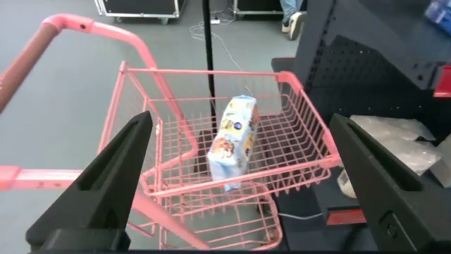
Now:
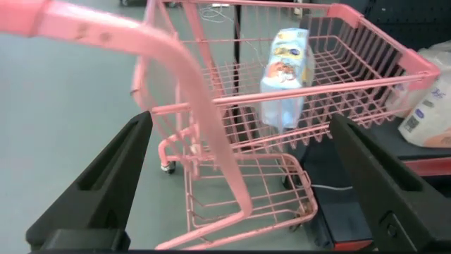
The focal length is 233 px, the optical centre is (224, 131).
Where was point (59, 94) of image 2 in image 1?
[54, 118]
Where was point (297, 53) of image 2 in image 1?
[239, 127]
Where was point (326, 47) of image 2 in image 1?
[281, 102]
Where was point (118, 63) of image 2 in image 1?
[110, 86]
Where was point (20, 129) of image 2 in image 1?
[18, 154]
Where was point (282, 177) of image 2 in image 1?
[254, 204]
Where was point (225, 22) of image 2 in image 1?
[215, 40]
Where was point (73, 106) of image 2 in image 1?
[67, 131]
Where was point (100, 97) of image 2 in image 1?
[92, 120]
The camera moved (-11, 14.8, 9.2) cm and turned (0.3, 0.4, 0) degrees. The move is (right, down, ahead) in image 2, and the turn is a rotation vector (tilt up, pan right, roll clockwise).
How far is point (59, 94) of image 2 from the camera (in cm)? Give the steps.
In image 1: (54, 118)
Lens distortion: small
With the camera's turn undone = (54, 118) rotated by (-0.3, -0.4, 0) degrees = (52, 119)
Parallax in y = 119 - 94 = 25 px
Pixels from centre = 119 - 131 = -12 px
Depth = (focal length × move down - pixels from centre × move ahead) / parallax = (233 × 14.8 - (-12) × 9.2) / 25 = (3448.4 - (-110.4)) / 25 = 3558.8 / 25 = 142.4 cm
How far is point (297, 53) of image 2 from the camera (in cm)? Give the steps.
In image 1: (239, 127)
Lens distortion: small
With the camera's turn undone = (239, 127) rotated by (-0.3, -0.4, 0) degrees = (237, 128)
Parallax in y = 128 - 53 = 75 px
Pixels from centre = 128 - 131 = -3 px
Depth = (focal length × move down - pixels from centre × move ahead) / parallax = (233 × 14.8 - (-3) × 9.2) / 75 = (3448.4 - (-27.6)) / 75 = 3476 / 75 = 46.3 cm
